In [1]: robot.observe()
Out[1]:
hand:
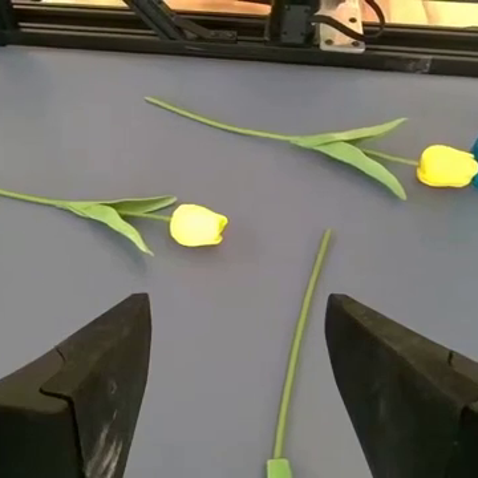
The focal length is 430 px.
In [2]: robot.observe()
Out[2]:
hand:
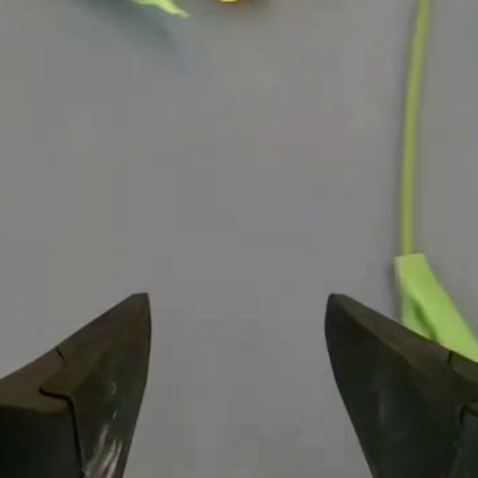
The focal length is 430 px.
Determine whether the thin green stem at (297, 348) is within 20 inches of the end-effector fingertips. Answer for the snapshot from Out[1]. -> Yes
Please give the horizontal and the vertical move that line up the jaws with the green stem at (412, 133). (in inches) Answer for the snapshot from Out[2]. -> Right by 3.8 inches / up by 1.2 inches
